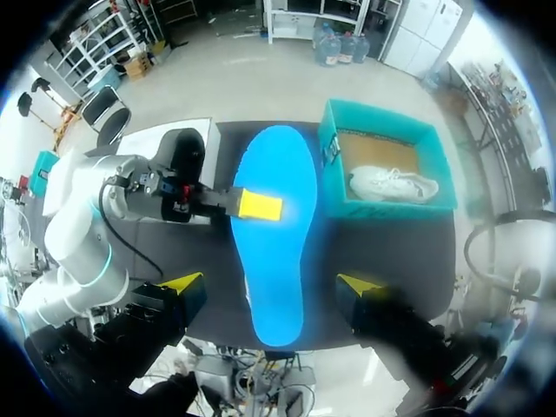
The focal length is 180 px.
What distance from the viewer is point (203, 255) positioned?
0.472m

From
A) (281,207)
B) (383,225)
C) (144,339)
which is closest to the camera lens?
(144,339)

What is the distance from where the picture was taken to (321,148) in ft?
1.687

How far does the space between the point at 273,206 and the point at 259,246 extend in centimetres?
4.3

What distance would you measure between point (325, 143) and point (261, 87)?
154.1 centimetres

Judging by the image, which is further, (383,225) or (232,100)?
(232,100)

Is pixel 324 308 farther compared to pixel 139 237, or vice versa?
pixel 139 237

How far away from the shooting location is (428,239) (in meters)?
0.460

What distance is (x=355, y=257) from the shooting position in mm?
462

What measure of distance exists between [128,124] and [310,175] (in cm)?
143.7

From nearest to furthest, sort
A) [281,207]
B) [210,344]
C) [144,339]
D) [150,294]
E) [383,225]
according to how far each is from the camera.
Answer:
1. [144,339]
2. [150,294]
3. [281,207]
4. [383,225]
5. [210,344]

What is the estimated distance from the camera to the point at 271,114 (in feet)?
4.806

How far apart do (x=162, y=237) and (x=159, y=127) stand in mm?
351

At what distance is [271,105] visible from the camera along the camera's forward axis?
149.0 centimetres

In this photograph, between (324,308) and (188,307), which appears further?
(324,308)

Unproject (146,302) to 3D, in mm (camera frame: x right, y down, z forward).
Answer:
(-57, 42, 61)

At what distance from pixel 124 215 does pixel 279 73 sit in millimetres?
2074

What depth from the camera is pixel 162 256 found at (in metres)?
0.473

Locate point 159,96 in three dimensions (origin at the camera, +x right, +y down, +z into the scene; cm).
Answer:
(-137.5, -137.4, 160.9)

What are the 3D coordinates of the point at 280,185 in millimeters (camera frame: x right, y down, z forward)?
(8, -25, 186)

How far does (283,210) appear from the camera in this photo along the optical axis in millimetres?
182

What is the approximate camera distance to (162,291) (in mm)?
71

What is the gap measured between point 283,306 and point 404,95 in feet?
8.709
